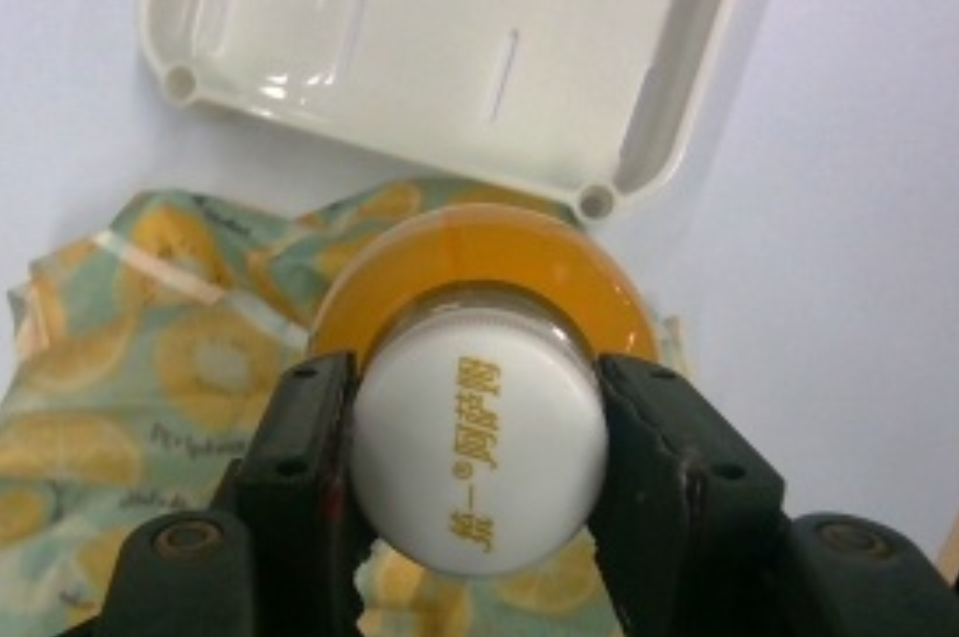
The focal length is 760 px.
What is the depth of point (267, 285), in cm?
26.1
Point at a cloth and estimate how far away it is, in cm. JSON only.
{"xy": [166, 309], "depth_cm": 26.0}
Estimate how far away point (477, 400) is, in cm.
9.1
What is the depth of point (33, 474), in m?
0.253
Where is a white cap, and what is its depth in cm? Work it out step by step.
Position in the image: (481, 428)
Edges: (479, 309), (479, 575)
Size in pixels = 575 - 309 = 266 px
Actual size: about 3.3 cm
Depth = focal length * actual size / size in pixels = 760 * 3.3 / 266 = 9.4 cm
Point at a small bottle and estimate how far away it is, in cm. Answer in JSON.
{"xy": [481, 306], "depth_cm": 9.5}
